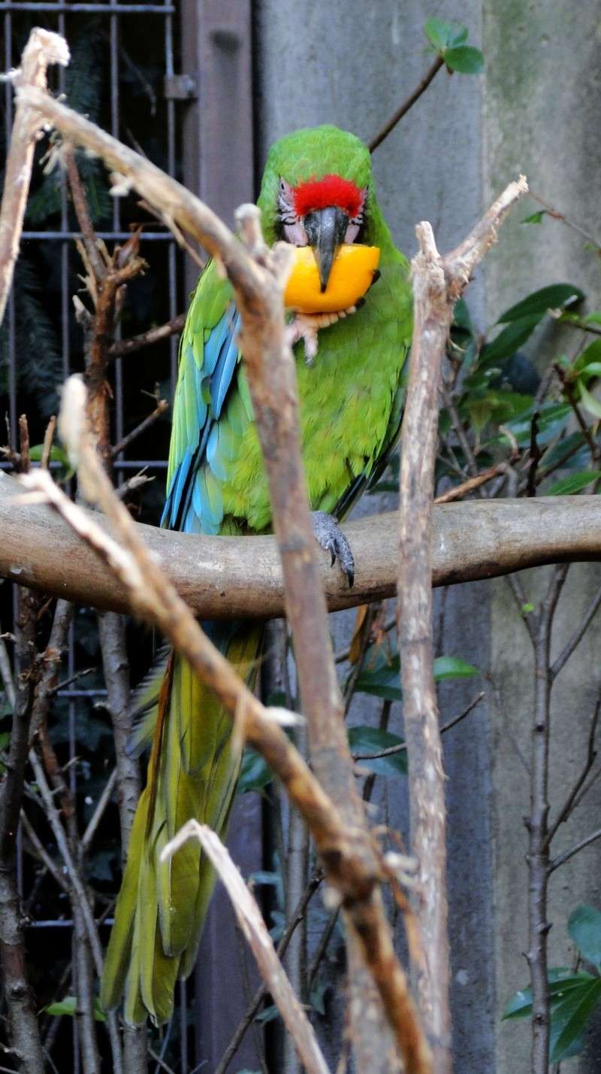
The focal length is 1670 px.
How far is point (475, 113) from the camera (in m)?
1.697
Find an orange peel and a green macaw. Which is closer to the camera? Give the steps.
Orange peel: at (338, 283), depth ≈ 131.7 cm
Green macaw: at (236, 506), depth ≈ 147.9 cm
Comparison: 131.7 < 147.9
Closer: orange peel
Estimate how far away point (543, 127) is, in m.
1.679
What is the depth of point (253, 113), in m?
1.718
